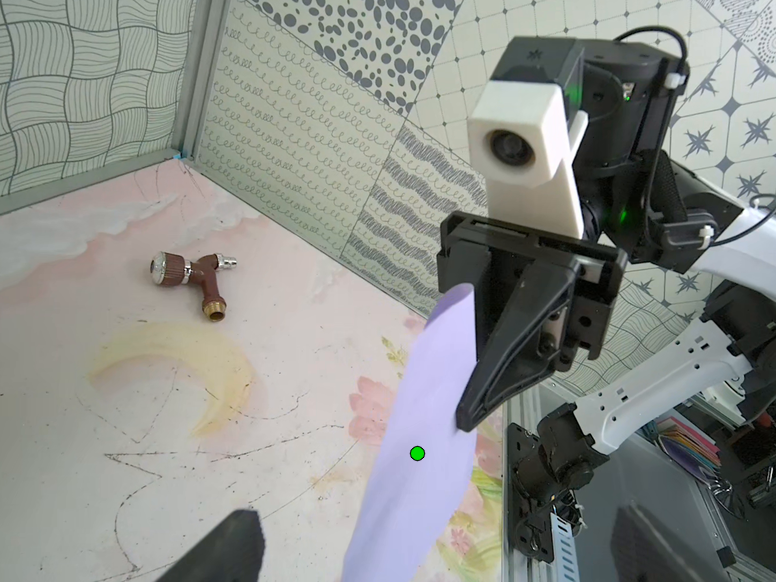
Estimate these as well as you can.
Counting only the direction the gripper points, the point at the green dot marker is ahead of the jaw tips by 4.6 cm.
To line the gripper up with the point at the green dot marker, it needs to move 0.8 cm to the left.
